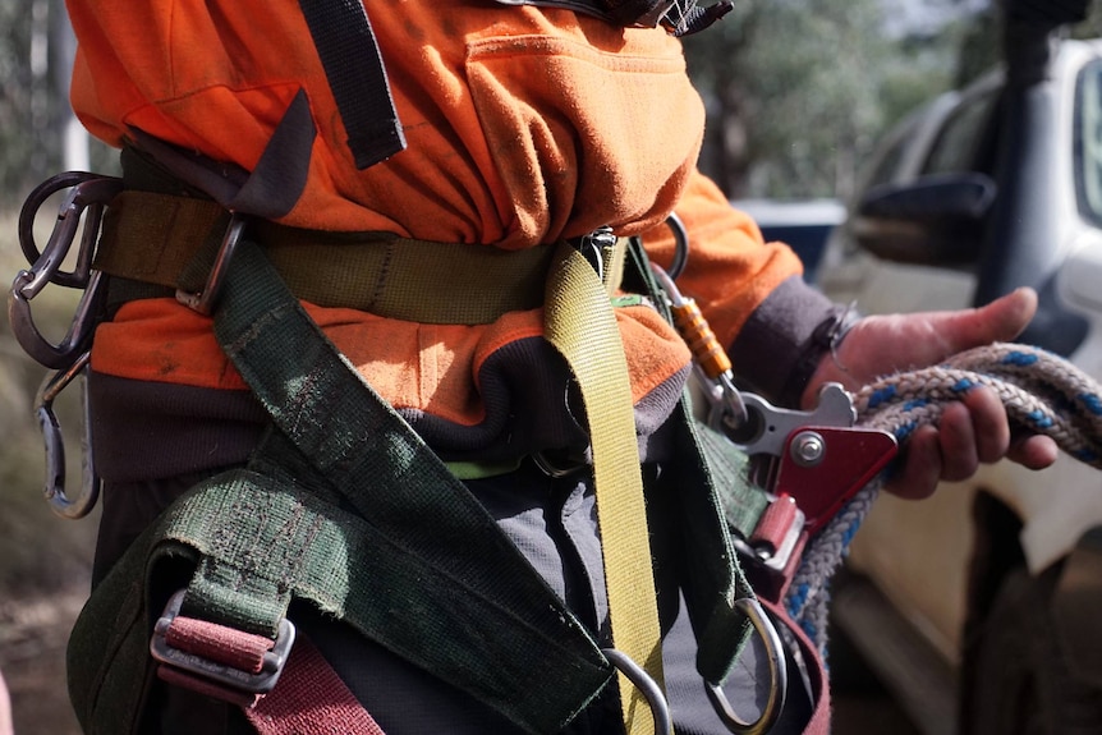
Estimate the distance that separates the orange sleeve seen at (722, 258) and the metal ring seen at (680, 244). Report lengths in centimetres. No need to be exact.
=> 7 centimetres
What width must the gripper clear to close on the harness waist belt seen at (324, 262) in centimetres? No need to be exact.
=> 4 centimetres
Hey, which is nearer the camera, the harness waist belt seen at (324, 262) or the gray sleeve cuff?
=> the harness waist belt
